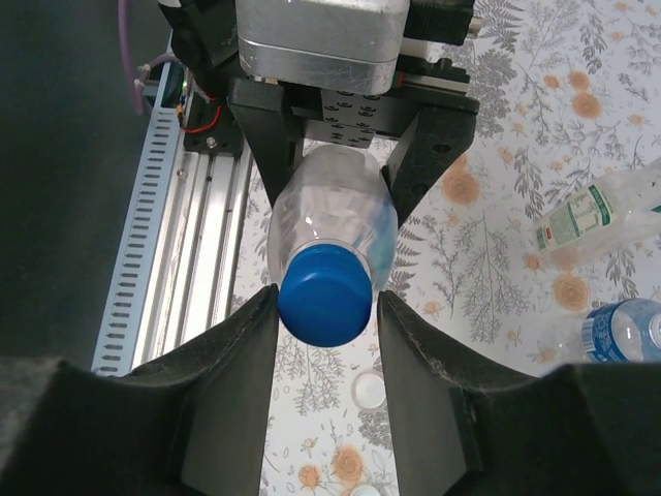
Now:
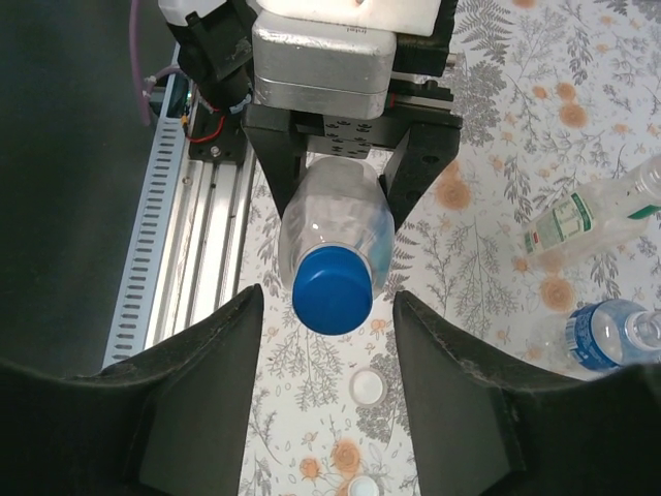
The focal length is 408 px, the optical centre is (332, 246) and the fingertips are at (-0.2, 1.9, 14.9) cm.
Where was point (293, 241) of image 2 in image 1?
[285, 236]
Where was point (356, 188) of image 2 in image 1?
[357, 179]
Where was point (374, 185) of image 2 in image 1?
[376, 176]
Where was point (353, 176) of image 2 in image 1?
[354, 165]
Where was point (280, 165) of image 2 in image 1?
[272, 150]
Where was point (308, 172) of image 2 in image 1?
[304, 160]
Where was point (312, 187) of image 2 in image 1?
[308, 176]
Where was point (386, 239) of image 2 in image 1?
[388, 236]
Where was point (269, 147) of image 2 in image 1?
[259, 129]
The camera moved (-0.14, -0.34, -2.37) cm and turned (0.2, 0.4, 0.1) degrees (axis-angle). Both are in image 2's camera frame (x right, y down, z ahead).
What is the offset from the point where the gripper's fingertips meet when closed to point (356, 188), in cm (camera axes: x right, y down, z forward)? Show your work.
Same point in image 1: (357, 179)
Lens distortion: small
With the camera's turn undone = (357, 179) rotated by (-0.2, -0.4, -0.1) degrees = (354, 180)
Parallax in y = 180 - 188 = -8 px, too small to triangulate
Depth by eye: about 20.3 cm
Right of the camera = (x - centre x) * depth / focal length = (356 - 332) * 20.3 / 408 = 1.2 cm
Down from the camera = (y - centre y) * depth / focal length = (188 - 246) * 20.3 / 408 = -2.9 cm
From the fingertips = (right, down, depth) - fingertips = (1.2, -2.9, 20.3) - (-0.2, 1.9, 14.9) = (1.4, -4.8, 5.4) cm
Would closing now pinch that exact spot? no
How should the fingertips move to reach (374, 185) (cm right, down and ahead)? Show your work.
Same point in image 1: (376, 176)
Lens distortion: small
With the camera's turn undone = (376, 176) rotated by (-0.2, -0.4, -0.1) degrees = (373, 177)
Parallax in y = 177 - 185 = -8 px, too small to triangulate
Depth by eye: about 21.2 cm
Right of the camera = (x - centre x) * depth / focal length = (374 - 332) * 21.2 / 408 = 2.2 cm
Down from the camera = (y - centre y) * depth / focal length = (185 - 246) * 21.2 / 408 = -3.2 cm
From the fingertips = (right, down, depth) - fingertips = (2.2, -3.2, 21.2) - (-0.2, 1.9, 14.9) = (2.4, -5.1, 6.3) cm
Would closing now pinch that exact spot? no
